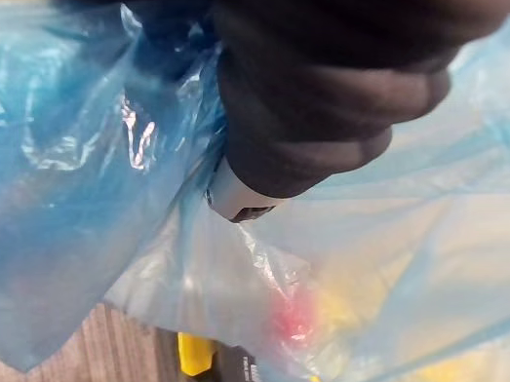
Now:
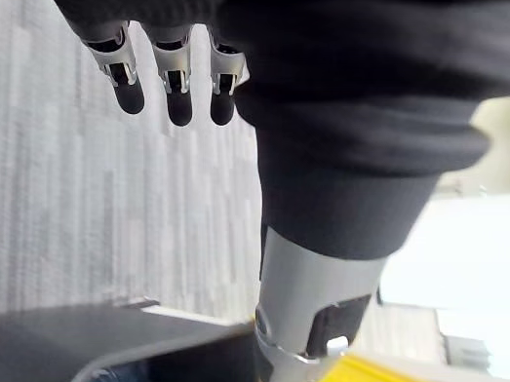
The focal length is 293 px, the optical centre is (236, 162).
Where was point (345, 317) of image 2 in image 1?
on the gripper
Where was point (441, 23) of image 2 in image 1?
moved
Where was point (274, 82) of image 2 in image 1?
on the gripper
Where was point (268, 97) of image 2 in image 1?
on the gripper
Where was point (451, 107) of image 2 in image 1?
moved
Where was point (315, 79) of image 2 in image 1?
on the gripper
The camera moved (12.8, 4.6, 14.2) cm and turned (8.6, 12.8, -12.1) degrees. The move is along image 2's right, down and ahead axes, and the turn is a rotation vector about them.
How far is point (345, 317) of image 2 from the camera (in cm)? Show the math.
Match in image 1: it moves with the camera, so can't triangulate
Depth by eye ~ 8.5 cm
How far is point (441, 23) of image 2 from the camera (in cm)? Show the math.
Match in image 1: it moved, so can't triangulate
Depth by eye ~ 4.6 cm
